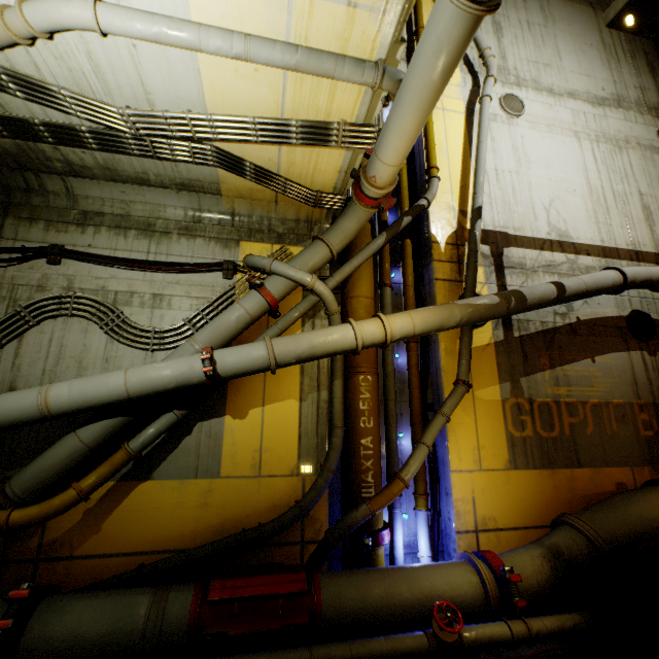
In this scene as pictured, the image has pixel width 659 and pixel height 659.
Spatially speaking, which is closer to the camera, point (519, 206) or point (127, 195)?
point (127, 195)

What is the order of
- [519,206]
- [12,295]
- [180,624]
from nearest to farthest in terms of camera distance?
[180,624], [12,295], [519,206]

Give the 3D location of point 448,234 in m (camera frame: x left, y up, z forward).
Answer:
(-2.83, 2.27, 7.85)

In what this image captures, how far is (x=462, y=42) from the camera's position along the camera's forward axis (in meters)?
3.30

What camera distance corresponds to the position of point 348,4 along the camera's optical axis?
11.4 feet

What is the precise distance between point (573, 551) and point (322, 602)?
160 inches

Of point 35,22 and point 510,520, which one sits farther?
point 510,520

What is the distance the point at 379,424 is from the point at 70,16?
22.4 feet

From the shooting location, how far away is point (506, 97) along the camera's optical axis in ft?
30.9

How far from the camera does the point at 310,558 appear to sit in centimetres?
537

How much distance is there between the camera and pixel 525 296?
632cm

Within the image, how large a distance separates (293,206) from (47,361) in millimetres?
5188

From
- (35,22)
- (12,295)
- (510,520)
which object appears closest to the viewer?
(35,22)

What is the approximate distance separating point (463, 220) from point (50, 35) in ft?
25.5

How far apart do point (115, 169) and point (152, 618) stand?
6.76 metres

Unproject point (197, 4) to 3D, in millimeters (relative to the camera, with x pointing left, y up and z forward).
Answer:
(1394, 3424, 3473)

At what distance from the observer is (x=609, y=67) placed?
10.9 meters

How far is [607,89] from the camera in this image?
1055 cm

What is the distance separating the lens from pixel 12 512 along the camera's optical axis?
13.6 ft

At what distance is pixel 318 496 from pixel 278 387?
2.00m

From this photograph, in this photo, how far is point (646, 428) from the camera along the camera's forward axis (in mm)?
7566

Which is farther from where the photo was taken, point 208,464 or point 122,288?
point 122,288

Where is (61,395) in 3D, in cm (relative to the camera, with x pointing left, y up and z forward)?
(357, -88, 439)
